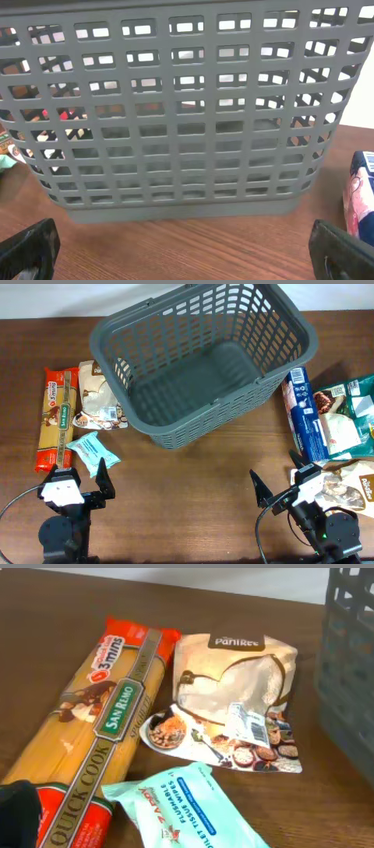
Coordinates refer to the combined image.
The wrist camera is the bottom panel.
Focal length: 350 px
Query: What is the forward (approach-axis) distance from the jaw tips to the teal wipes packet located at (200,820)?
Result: 9.4 cm
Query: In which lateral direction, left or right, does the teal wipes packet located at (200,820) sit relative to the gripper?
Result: left
